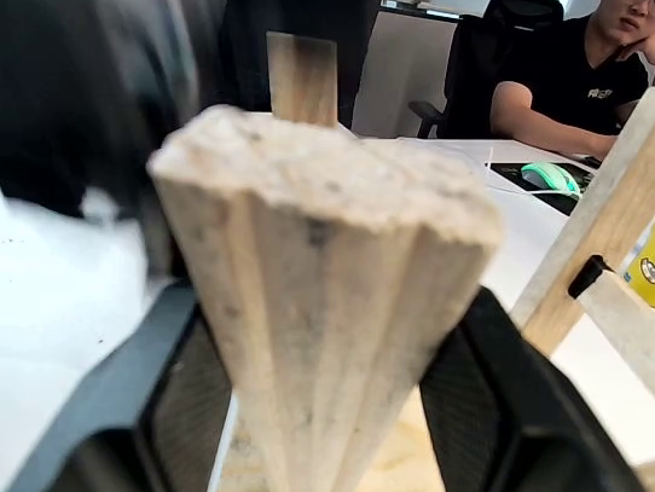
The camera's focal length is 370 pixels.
By my estimate, pixel <12, 279> is 11.7 inches from the camera.
In this image, the depth of pixel <410, 277> is roughly 2.3 inches.
Depth-wise, of pixel <187, 320> and pixel <353, 412>, the nearer is pixel <187, 320>.
Pixel <355, 316> is at a depth of 2.5 inches.
The camera sees pixel <521, 179> at a depth of 25.5 inches.
By my estimate, pixel <527, 172> is 25.7 inches from the camera.
